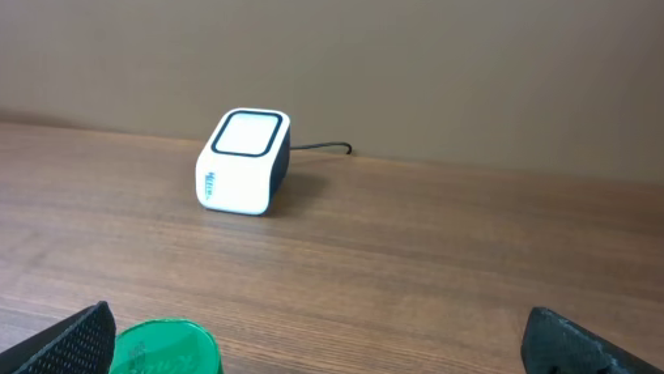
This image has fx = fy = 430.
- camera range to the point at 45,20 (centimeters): 64.4
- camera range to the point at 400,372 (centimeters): 30.5
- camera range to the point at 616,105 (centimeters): 54.1
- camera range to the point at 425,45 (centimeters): 55.2
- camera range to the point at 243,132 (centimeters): 50.3
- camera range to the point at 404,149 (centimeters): 62.6
